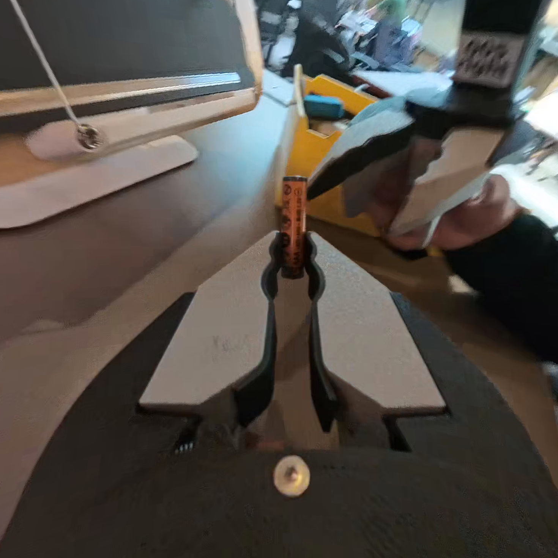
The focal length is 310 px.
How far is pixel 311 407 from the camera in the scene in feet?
0.64

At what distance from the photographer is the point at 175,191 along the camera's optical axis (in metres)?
0.30

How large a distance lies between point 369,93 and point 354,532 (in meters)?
1.85

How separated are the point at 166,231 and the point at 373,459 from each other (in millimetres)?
243

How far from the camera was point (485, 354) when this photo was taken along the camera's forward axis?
28.9 cm

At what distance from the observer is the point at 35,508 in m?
0.05

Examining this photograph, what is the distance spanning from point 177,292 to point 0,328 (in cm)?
9.1

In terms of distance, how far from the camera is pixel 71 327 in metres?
0.18

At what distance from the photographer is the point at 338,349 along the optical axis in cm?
7.7

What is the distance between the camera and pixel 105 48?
0.17 meters

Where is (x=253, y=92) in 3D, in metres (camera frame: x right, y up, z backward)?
(-0.023, 0.178, -0.283)

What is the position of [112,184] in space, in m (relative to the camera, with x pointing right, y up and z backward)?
(-0.143, 0.084, -0.269)

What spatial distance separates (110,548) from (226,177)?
0.34 m

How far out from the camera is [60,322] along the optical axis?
0.18 meters

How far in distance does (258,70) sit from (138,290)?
0.27 m

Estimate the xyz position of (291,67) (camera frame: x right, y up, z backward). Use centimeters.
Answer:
(8.5, 135.8, -187.6)

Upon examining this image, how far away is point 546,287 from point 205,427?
0.34 metres

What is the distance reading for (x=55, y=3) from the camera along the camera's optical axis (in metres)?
0.14
